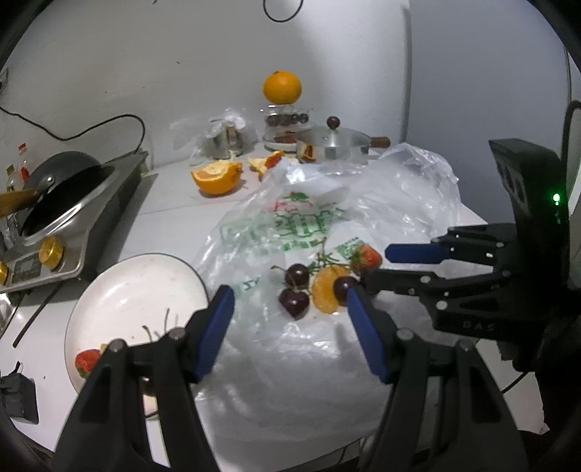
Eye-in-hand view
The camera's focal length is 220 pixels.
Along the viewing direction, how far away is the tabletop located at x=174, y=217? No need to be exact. 34cm.
